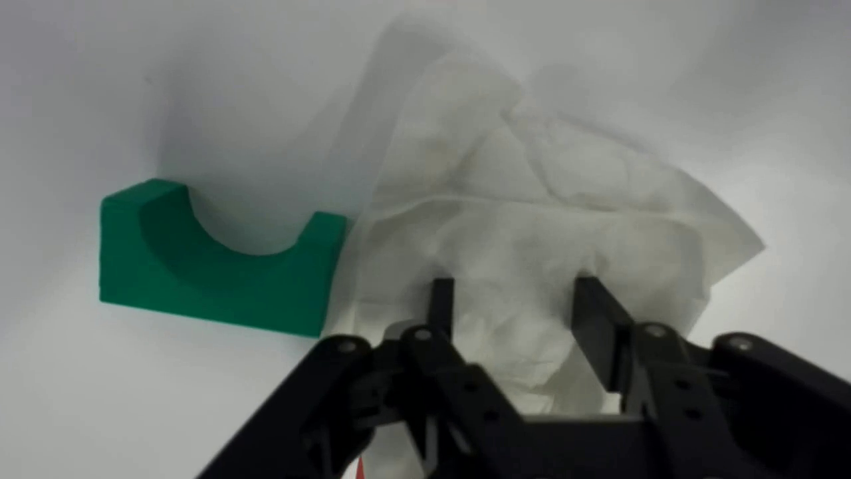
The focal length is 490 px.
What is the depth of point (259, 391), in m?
0.18
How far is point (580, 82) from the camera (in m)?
0.15
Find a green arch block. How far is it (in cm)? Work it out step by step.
Pixel: (169, 270)
Edge pixels: (101, 235), (332, 274)
Apparent size = sqrt((332 - 101)^2 + (274 - 235)^2) = 234 px
True size ≈ 6.1 cm
Depth = focal length * true size / apparent size = 490 * 6.1 / 234 = 12.8 cm
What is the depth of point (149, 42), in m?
0.14
